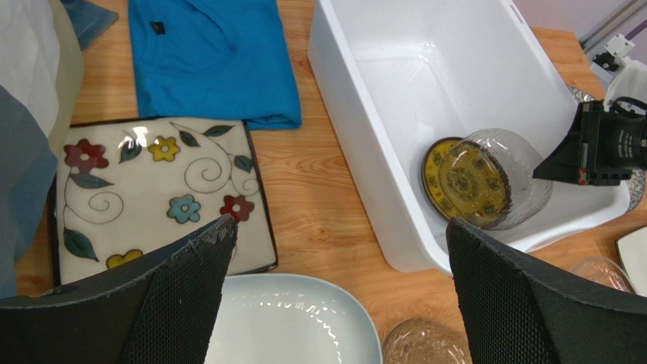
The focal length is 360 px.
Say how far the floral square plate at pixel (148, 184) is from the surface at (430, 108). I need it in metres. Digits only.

0.437

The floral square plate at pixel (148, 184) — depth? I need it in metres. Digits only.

0.430

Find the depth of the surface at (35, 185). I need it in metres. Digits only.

0.334

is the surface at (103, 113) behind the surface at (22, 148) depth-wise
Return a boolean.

true

